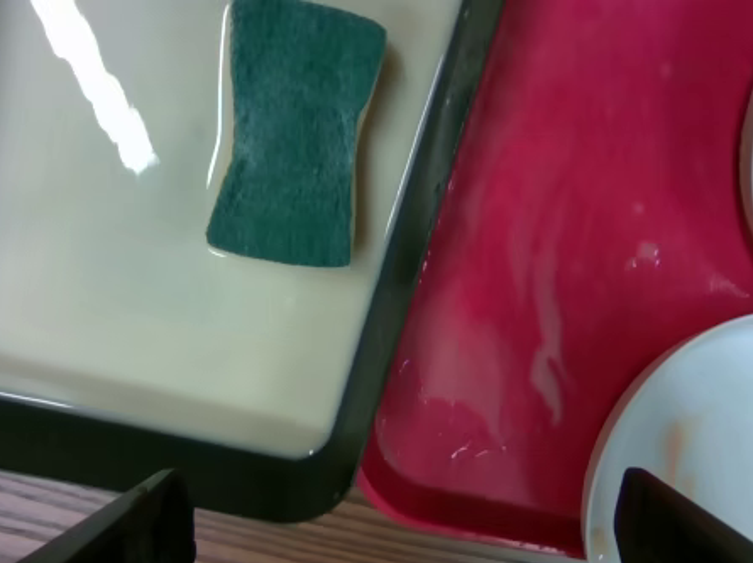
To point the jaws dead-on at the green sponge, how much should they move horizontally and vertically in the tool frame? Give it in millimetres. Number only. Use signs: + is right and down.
-32, -69
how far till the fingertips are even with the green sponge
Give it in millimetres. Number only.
135
